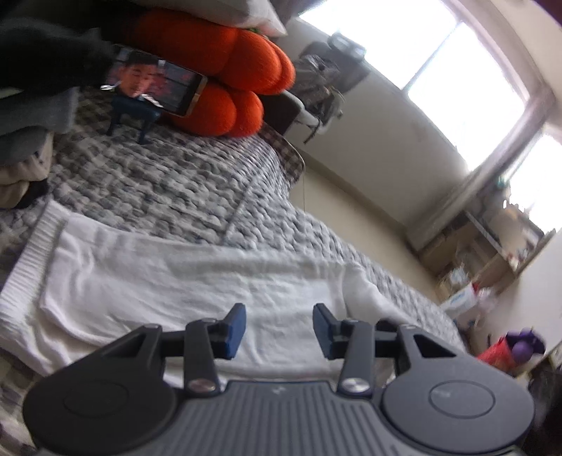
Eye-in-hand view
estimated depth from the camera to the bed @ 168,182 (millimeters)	296
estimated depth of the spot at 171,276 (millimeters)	198
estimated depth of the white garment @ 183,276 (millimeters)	204
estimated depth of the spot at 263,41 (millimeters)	395
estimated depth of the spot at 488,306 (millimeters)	1487
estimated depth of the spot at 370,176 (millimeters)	2250
